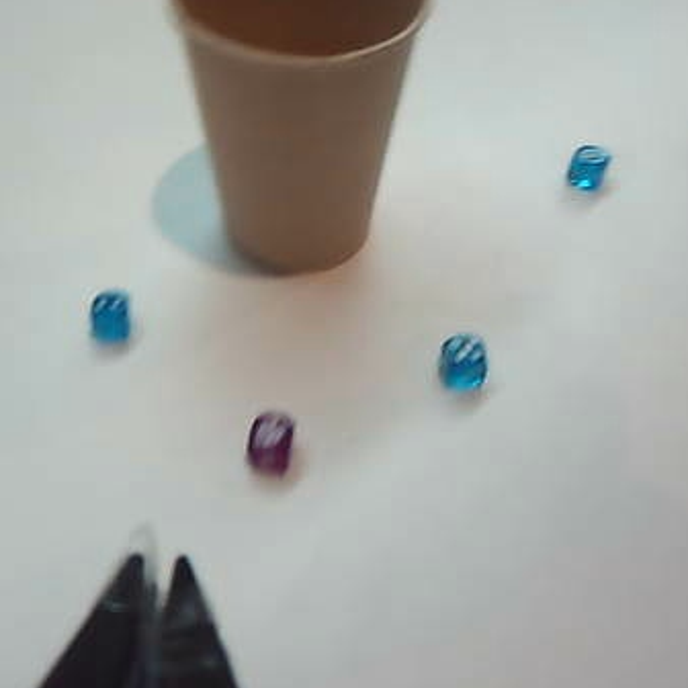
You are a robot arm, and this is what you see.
(1) A scan reads the image's pixels row by row starting from the top. Which does it reach first, the purple die at [275, 428] or the paper cup?
Solution: The paper cup.
(2) In OpenGL-style texture coordinates with v = 0 at the bottom of the image, which has the greater v, the purple die at [275, 428] or the paper cup?
Solution: The paper cup.
